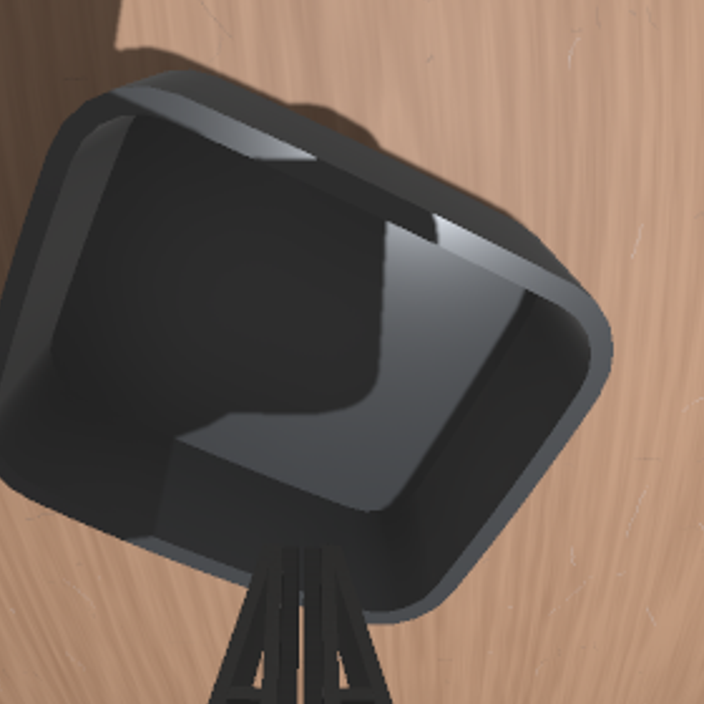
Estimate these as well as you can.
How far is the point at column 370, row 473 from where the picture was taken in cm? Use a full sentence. The point at column 370, row 473 sits 21.5 cm from the camera.
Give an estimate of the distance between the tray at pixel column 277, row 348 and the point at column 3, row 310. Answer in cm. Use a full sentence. The distance of the tray at pixel column 277, row 348 from the point at column 3, row 310 is about 7.7 cm.
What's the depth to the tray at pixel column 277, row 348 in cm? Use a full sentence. Seen from the camera, the tray at pixel column 277, row 348 lies at a depth of 19.6 cm.
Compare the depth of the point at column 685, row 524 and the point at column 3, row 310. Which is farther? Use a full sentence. Out of the point at column 685, row 524 and the point at column 3, row 310, the one further from the camera is the point at column 685, row 524.
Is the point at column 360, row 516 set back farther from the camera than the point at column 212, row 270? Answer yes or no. Yes.
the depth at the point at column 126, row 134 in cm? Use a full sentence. The z-distance from the camera to the point at column 126, row 134 is 16.8 cm.
